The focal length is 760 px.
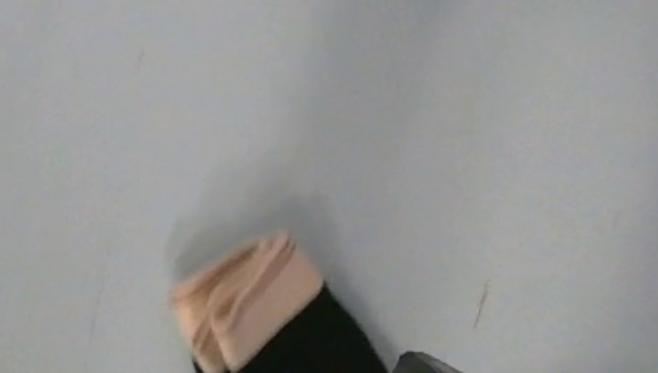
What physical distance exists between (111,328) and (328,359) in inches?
4.81

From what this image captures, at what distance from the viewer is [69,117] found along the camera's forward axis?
0.445 metres

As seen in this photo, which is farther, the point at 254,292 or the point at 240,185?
the point at 240,185

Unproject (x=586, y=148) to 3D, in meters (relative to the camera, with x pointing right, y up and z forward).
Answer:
(0.135, 0.018, 0.450)

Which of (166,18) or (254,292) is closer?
(254,292)

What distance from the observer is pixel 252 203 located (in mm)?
433

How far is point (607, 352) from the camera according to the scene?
0.414 m

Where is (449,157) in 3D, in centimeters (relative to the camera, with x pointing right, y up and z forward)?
(6.3, 1.5, 44.5)

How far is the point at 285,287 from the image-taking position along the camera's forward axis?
0.385m

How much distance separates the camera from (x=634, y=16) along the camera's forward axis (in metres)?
0.475

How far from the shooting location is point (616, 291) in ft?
1.395

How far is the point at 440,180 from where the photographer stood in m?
0.441

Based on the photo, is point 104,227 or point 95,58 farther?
point 95,58

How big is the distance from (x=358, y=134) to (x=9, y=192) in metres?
0.207

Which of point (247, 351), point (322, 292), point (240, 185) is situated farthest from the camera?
point (240, 185)

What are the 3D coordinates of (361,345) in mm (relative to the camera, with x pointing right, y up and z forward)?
(16, -82, 395)

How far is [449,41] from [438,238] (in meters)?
0.117

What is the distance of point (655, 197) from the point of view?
17.40 inches

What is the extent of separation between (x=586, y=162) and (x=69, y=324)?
297 millimetres

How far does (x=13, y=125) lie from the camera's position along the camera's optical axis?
0.442 metres

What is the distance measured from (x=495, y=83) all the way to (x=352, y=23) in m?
0.088

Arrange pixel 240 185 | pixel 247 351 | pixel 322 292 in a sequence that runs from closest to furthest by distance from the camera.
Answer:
pixel 247 351 → pixel 322 292 → pixel 240 185

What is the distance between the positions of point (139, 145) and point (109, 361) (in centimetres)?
12.9
